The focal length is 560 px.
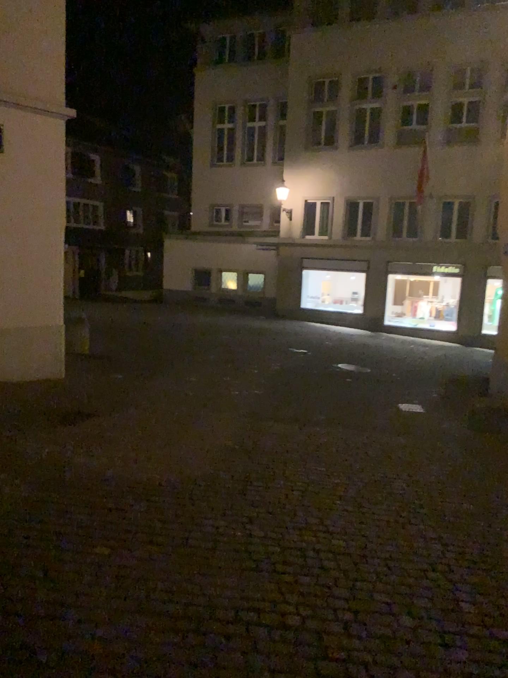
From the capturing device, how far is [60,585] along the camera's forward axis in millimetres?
2762

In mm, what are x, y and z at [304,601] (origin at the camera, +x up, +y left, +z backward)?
(-1336, -255, -2795)

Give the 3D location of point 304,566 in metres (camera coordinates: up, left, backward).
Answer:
(-1.32, -0.29, -3.15)

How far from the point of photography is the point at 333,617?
2.68 m

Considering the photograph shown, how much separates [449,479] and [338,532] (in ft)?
5.51

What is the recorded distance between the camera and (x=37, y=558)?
9.86 feet

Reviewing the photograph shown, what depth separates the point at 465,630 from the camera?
268 centimetres

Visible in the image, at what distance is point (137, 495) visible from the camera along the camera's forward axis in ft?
13.1

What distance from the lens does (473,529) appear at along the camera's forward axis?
388cm

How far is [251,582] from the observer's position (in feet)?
9.61

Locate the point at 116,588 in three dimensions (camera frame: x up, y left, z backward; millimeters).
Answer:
(-1259, 671, -2770)

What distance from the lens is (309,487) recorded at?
4477 millimetres

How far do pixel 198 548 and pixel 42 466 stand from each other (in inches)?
68.4

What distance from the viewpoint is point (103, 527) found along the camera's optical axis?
3439 millimetres
